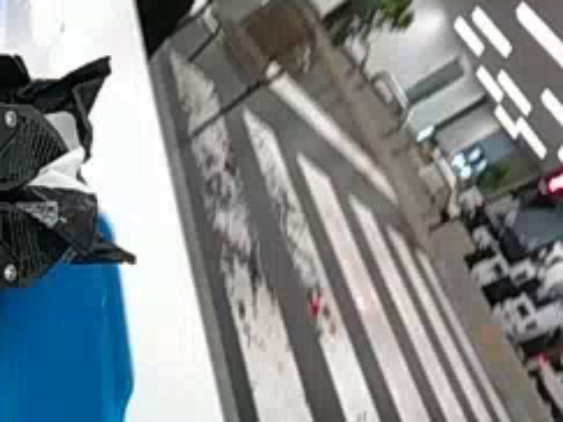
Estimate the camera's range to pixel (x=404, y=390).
3.17m
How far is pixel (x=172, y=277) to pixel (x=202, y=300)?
1.42m
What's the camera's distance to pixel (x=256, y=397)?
1.82m
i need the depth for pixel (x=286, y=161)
3.57m
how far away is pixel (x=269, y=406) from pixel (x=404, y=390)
1.56m
